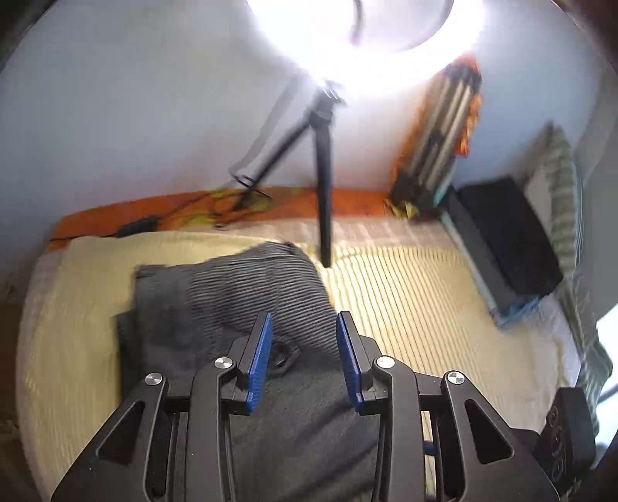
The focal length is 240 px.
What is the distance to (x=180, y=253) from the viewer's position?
253 millimetres

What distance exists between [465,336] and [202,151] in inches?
17.53

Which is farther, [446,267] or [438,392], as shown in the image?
[446,267]

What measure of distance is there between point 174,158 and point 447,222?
0.475 m

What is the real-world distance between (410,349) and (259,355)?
0.219 meters

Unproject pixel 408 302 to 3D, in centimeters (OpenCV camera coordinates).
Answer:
(13.1, 6.0, 28.0)

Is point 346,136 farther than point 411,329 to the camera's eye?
Yes

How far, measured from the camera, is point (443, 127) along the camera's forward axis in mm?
287

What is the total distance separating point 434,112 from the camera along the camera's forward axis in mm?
284

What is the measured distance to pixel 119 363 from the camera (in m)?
0.162

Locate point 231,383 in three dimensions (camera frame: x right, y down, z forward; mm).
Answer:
(-25, 43, 69)

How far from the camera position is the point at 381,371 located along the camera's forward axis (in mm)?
72

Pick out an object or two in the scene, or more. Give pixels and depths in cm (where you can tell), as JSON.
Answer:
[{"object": "striped bed cover", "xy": [416, 301], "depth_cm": 28.4}, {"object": "black tripod", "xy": [323, 201], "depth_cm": 26.4}, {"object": "black box", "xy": [509, 239], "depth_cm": 30.3}, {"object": "grey pants", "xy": [231, 301]}]

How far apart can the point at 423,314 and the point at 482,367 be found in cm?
12.9

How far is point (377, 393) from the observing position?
6.6cm

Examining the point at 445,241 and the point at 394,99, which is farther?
the point at 445,241

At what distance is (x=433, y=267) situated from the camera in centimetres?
33.0

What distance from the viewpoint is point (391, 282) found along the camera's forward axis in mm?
295
